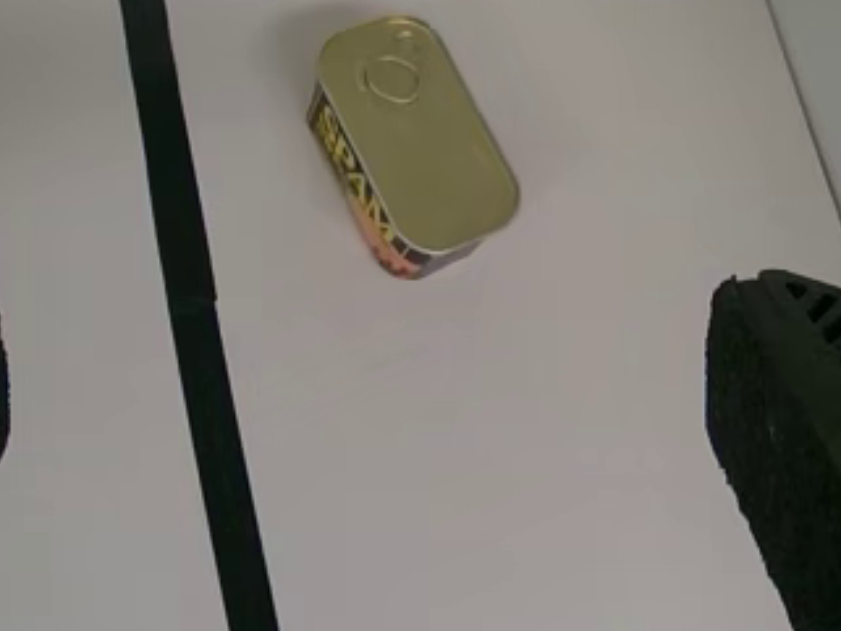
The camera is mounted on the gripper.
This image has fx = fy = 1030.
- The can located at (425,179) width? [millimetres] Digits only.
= 61
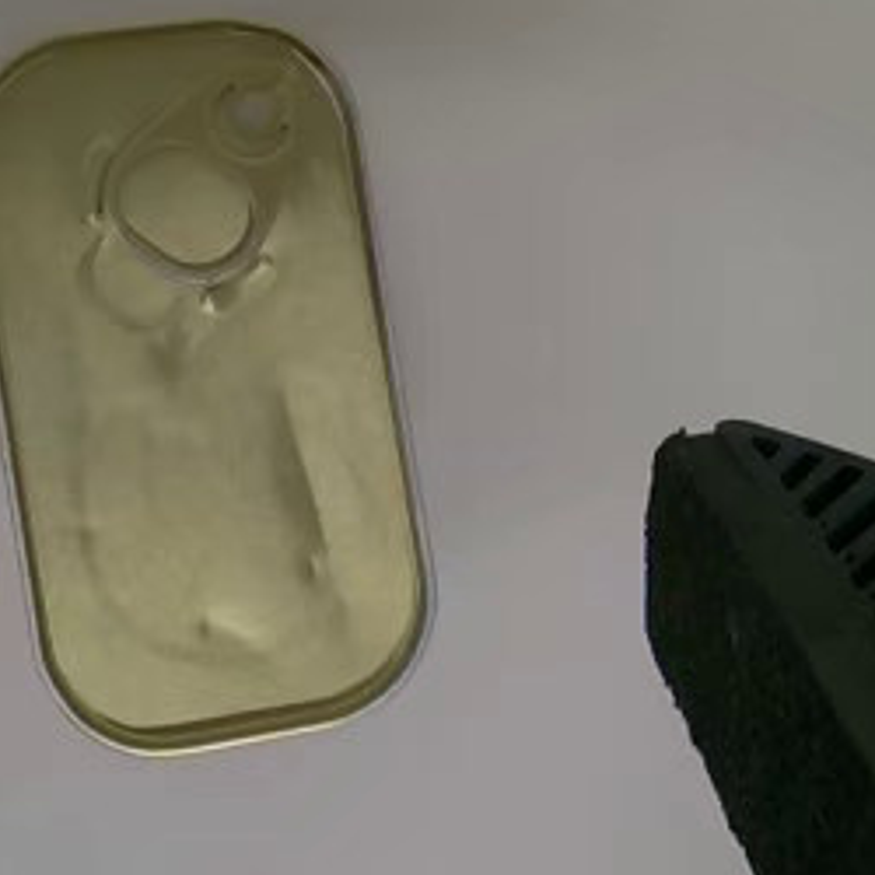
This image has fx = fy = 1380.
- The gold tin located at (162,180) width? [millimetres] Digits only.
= 54
